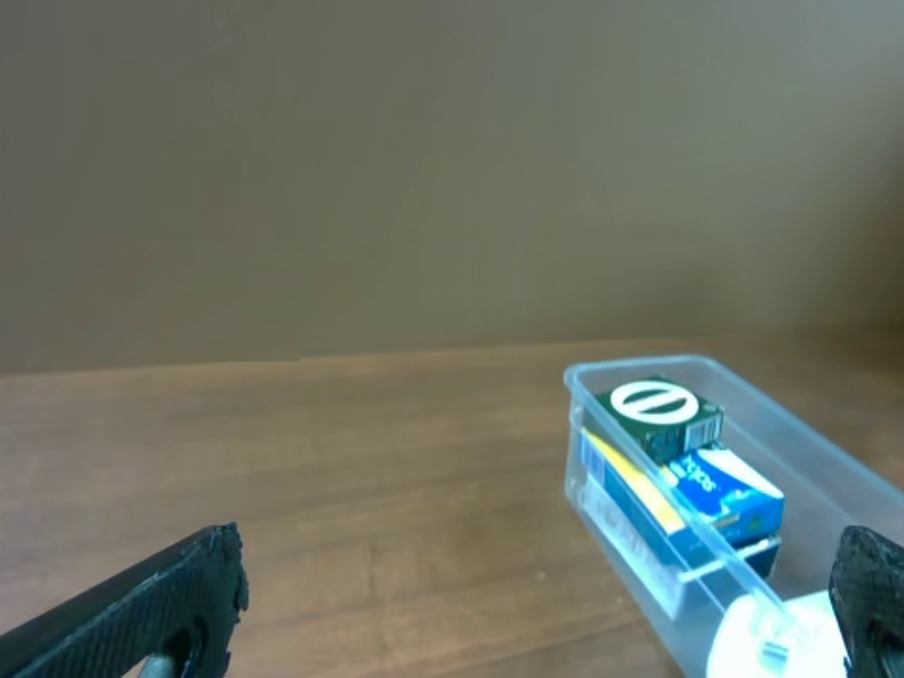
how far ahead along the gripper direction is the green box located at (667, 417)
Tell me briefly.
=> Around 25.0 centimeters to go.
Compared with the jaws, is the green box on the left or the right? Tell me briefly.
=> Should be right.
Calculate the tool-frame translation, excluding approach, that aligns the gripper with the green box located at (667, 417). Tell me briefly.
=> Move 7.8 centimeters to the right and 13.8 centimeters down.
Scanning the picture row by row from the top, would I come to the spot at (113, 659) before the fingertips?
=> No.
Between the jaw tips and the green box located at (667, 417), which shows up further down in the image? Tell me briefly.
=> The jaw tips are further down in the image.
